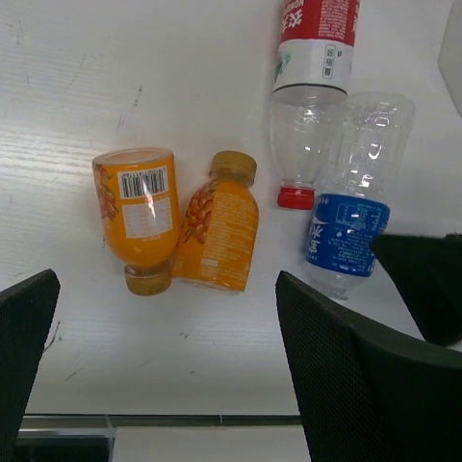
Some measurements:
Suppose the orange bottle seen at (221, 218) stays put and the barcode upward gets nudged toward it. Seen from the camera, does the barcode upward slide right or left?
right
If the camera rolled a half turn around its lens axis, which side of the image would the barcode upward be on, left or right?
right
